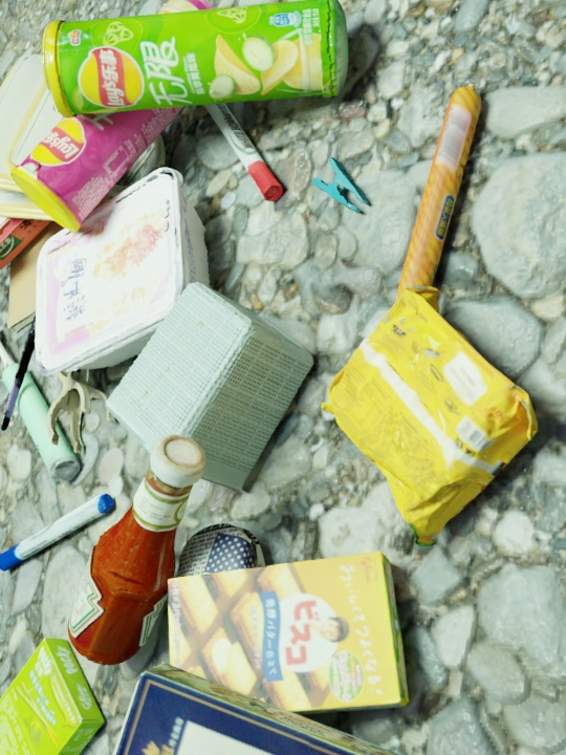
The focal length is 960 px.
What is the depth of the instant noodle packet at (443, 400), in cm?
57.4
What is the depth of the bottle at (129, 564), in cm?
65.4
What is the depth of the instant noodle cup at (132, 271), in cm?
79.5
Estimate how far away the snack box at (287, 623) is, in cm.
58.1
